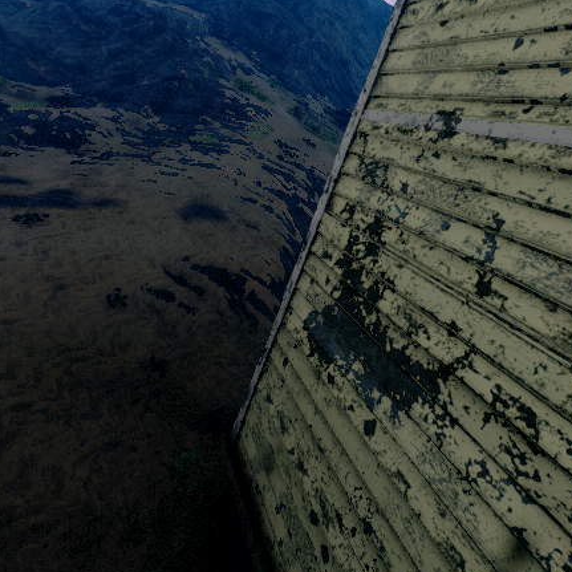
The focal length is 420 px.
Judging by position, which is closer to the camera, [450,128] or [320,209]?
[450,128]

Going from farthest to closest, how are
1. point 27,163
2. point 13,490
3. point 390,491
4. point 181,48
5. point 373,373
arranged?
point 181,48
point 27,163
point 13,490
point 373,373
point 390,491

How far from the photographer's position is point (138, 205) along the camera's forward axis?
1247 cm

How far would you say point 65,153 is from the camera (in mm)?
16284

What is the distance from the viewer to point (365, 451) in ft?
10.4

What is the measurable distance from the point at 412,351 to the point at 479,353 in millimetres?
535

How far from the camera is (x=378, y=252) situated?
3420 millimetres

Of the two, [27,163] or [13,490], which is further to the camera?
[27,163]

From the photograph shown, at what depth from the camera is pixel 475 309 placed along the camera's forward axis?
251 cm

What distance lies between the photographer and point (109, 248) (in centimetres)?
1013

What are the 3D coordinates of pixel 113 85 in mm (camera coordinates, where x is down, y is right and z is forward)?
(-11161, -9511, 22778)

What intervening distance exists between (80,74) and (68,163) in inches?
542

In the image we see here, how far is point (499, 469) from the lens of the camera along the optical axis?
2259mm

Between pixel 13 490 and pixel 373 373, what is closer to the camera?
pixel 373 373

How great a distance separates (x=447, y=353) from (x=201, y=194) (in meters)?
12.6

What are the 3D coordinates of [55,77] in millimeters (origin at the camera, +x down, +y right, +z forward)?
(-12698, -13944, 24954)

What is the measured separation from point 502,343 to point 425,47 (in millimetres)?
2528

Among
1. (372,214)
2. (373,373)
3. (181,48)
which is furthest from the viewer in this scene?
(181,48)

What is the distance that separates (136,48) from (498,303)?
2920 centimetres

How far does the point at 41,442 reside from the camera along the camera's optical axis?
5641mm

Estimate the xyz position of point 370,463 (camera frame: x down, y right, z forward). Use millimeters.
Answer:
(1237, 605, 3107)

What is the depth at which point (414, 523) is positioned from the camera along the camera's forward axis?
2.69 meters

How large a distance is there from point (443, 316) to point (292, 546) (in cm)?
243
